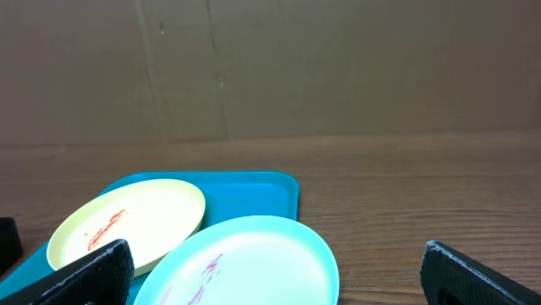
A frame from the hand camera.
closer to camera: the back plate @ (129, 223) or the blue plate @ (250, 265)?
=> blue plate
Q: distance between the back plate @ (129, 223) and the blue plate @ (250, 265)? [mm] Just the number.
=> 191
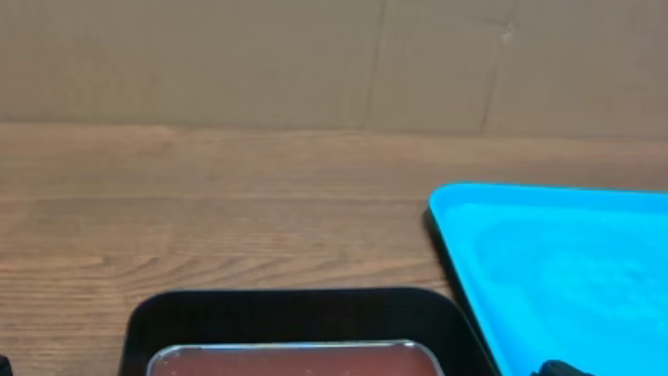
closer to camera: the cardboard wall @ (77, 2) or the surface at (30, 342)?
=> surface at (30, 342)
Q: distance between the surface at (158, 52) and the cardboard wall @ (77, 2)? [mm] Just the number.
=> 92
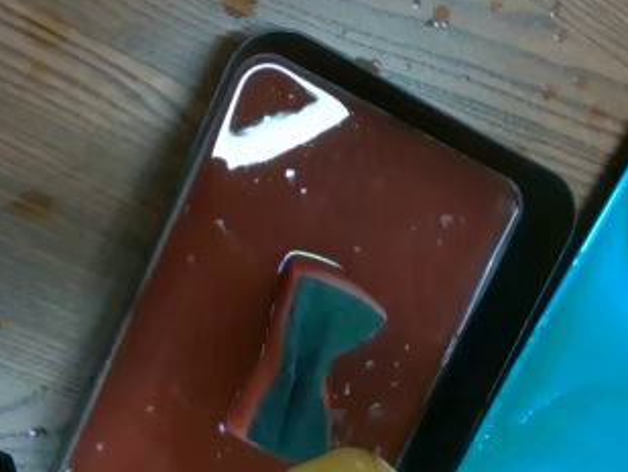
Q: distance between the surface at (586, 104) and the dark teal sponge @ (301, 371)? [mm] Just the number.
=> 212
